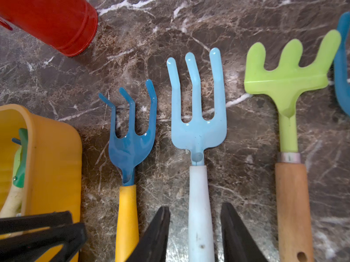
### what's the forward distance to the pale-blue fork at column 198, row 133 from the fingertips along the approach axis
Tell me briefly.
3.2 inches from the fingertips.

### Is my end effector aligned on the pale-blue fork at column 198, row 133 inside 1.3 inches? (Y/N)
Y

